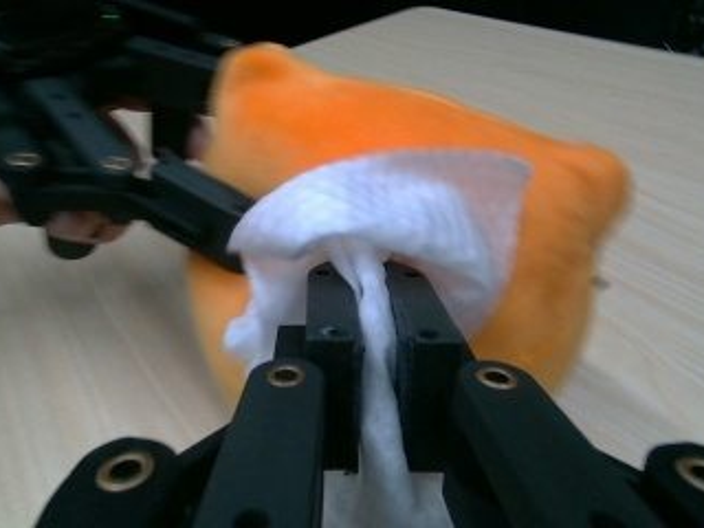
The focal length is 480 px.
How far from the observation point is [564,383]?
204mm

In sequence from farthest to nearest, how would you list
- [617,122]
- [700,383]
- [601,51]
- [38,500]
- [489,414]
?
[601,51] → [617,122] → [700,383] → [38,500] → [489,414]

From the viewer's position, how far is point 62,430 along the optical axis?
0.196m

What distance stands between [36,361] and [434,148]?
0.225 m

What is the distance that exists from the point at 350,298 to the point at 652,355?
181mm

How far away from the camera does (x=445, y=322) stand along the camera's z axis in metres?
0.080

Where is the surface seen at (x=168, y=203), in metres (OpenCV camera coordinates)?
(-0.052, -0.017, 0.132)

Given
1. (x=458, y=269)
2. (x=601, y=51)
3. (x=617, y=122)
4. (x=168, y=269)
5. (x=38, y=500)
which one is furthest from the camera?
(x=601, y=51)

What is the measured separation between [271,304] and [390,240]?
0.099 ft

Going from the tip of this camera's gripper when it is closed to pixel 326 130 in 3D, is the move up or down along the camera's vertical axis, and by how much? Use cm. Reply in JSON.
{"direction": "up", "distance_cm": 4.2}

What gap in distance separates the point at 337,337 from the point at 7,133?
0.390 feet

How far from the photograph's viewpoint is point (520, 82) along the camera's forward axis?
0.433m

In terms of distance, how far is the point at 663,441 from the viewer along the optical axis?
0.184m

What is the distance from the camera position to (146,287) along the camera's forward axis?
0.262 m

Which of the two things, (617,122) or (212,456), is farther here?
(617,122)

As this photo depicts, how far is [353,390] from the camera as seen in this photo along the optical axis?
7.4cm

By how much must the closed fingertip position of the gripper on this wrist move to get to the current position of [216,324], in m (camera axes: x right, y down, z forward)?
(-0.035, 0.009, 0.009)

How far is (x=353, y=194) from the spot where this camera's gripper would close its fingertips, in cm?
2.7

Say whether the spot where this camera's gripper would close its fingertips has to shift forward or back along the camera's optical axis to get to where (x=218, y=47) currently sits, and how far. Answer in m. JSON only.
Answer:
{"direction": "forward", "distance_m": 0.071}

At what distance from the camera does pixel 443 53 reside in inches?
19.75

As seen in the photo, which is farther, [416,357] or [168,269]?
[168,269]

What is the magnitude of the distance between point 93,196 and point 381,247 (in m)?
0.085

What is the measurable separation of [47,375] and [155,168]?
0.153m

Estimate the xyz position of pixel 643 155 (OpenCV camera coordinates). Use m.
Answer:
(0.192, -0.072, 0.331)

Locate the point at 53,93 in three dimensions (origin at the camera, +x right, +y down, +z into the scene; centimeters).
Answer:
(-8.9, -5.1, 13.6)

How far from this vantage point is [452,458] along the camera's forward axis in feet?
0.230

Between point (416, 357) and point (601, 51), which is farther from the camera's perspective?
point (601, 51)
